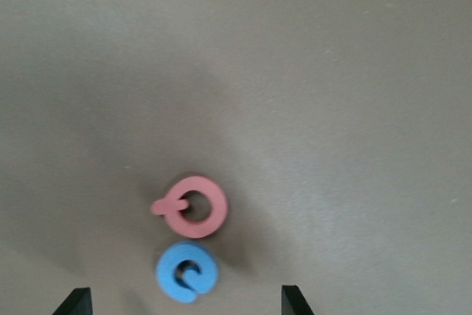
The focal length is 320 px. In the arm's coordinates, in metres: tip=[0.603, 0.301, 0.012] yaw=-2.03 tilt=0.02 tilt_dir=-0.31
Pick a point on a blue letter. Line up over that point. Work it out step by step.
Blue letter: pixel (186, 273)
Going straight down, the gripper lands at: (187, 285)
Gap right in the image ≈ 0.000 m
Gap up in the image ≈ 0.008 m
Image right, in the arm's axes = (cos(yaw), sin(yaw)) = (cos(-2.03), sin(-2.03)) = (-0.443, -0.896)
Image up, in the arm's axes = (-sin(yaw), cos(yaw)) = (0.896, -0.443)
Move = gap right × image right + gap up × image up = 0.000 × (-0.443, -0.896) + 0.008 × (0.896, -0.443) = (0.007, -0.004) m
Goal = tip + move = (0.603, 0.301) + (0.007, -0.004) = (0.610, 0.297) m
Length of the move = √(0.007² + (-0.004)²) = 0.008 m
Lined up before moving (within 0.02 m)? 0.008 < 0.02, so yes
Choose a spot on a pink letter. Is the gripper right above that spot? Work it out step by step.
Pink letter: pixel (196, 207)
Going straight down, the gripper lands at: (187, 285)
Gap right in the image ≈ 0.005 m
Gap up in the image ≈ 0.042 m
Image right, in the arm's axes = (cos(yaw), sin(yaw)) = (cos(-2.03), sin(-2.03)) = (-0.443, -0.896)
Image up, in the arm's axes = (-sin(yaw), cos(yaw)) = (0.896, -0.443)
Move = gap right × image right + gap up × image up = 0.005 × (-0.443, -0.896) + 0.042 × (0.896, -0.443) = (0.035, -0.023) m
Goal = tip + move = (0.603, 0.301) + (0.035, -0.023) = (0.638, 0.278) m
Length of the move = √(0.035² + (-0.023)²) = 0.042 m
Lined up (within 0.02 m)? 0.042 ≥ 0.02, so no
